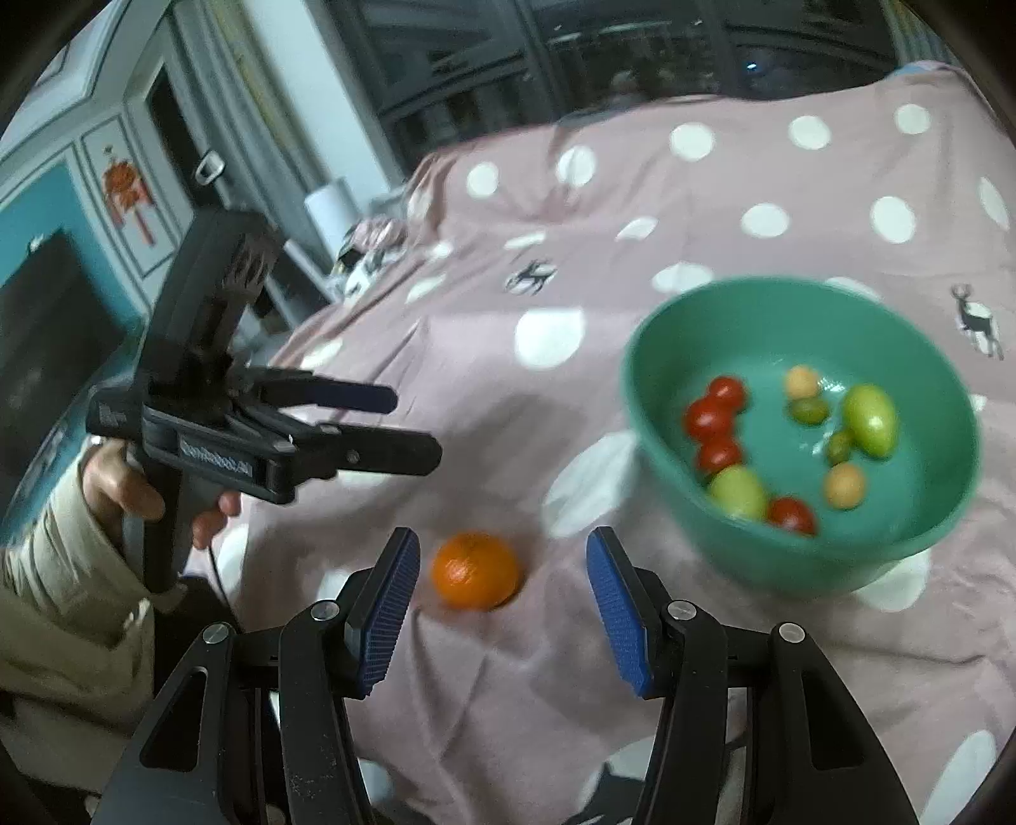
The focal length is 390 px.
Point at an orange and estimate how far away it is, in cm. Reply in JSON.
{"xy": [477, 569], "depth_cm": 17.7}
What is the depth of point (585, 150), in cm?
51.7
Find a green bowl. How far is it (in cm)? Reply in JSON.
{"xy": [793, 559], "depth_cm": 9.9}
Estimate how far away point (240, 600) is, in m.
0.248
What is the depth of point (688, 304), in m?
0.218
